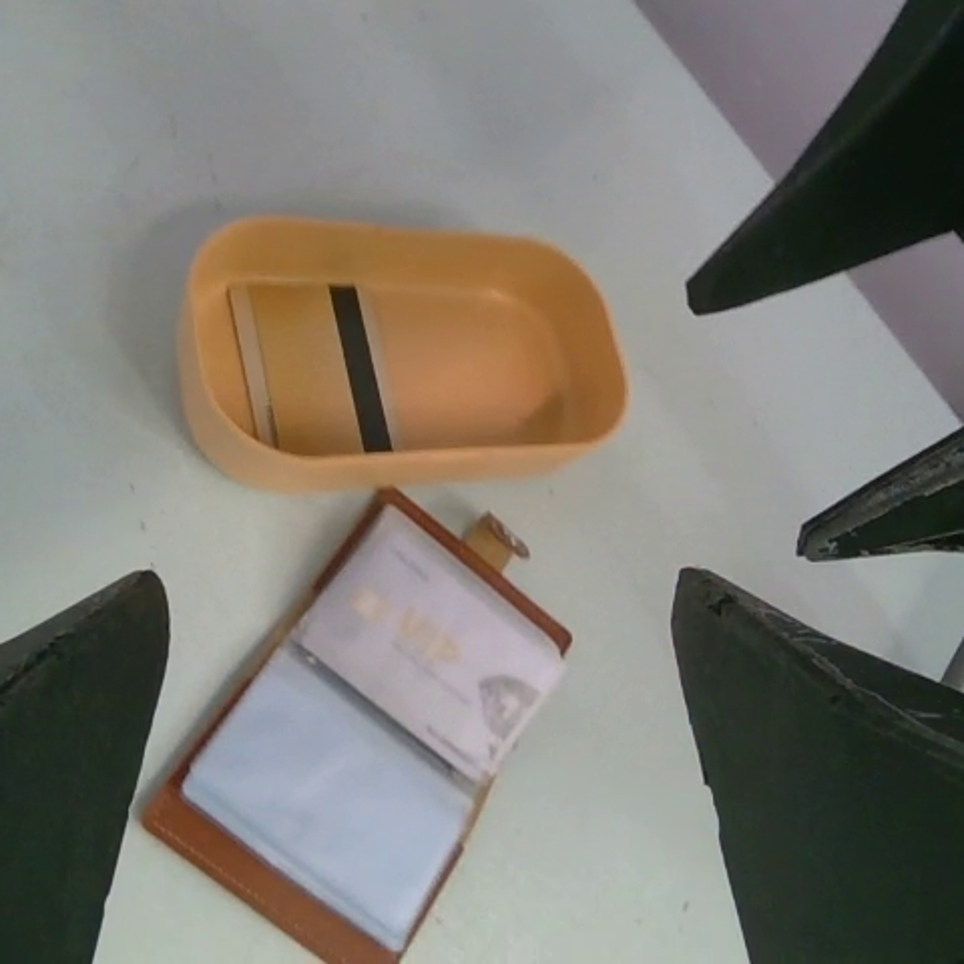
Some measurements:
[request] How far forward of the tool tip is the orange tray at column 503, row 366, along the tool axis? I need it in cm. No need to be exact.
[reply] Something like 22 centimeters.
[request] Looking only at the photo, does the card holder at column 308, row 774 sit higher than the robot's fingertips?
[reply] No.
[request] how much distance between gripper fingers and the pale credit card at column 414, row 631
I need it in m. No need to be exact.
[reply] About 0.18 meters straight-line.
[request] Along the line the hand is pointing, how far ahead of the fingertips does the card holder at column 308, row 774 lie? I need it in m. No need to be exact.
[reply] Something like 0.03 meters.
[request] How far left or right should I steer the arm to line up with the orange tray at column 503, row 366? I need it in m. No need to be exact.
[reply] Just about 0.04 meters to the right.
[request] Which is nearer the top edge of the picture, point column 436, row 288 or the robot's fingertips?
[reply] Point column 436, row 288 is nearer the top of the picture than the robot's fingertips.
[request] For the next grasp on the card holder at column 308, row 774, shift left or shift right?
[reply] Pretty sure it's left.
